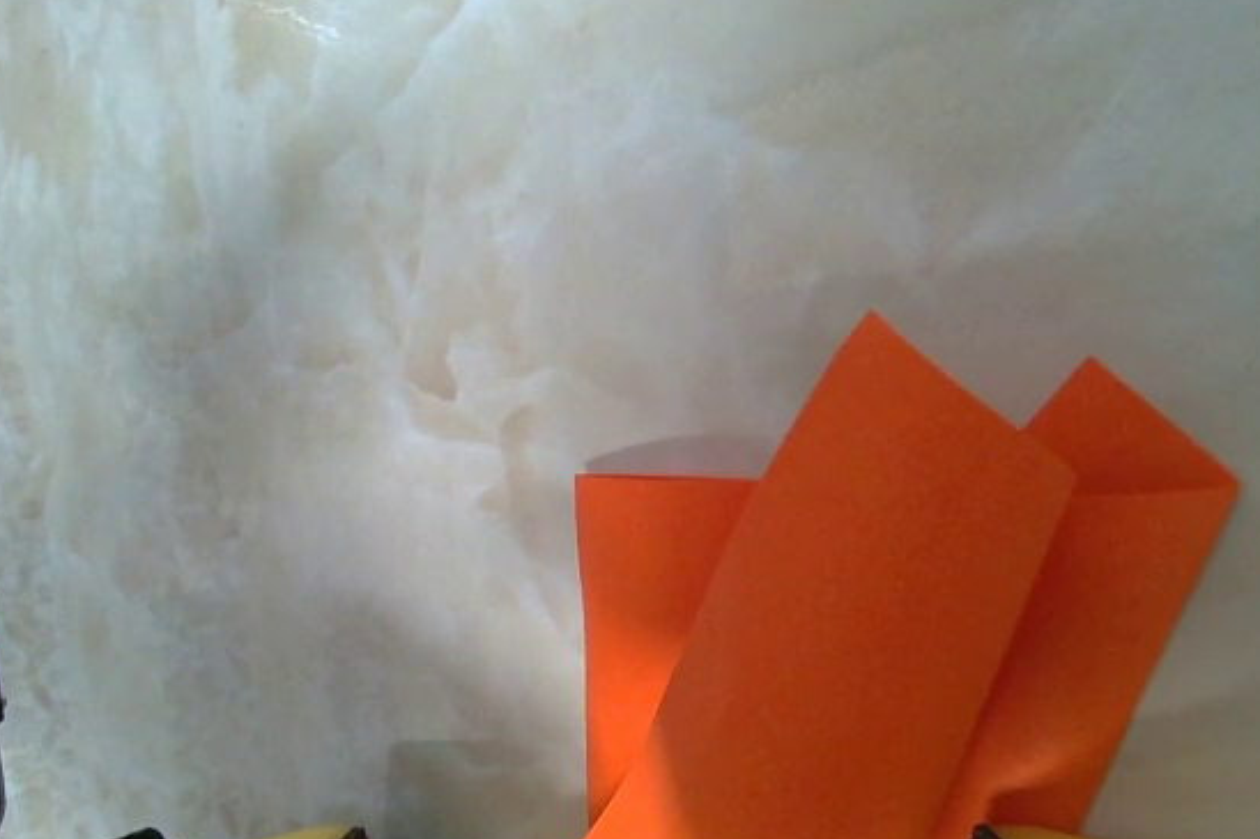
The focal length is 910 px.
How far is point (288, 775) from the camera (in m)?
0.199
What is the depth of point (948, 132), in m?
0.088
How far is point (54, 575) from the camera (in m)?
0.293
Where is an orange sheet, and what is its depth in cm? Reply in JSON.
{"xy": [808, 784], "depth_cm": 8.4}
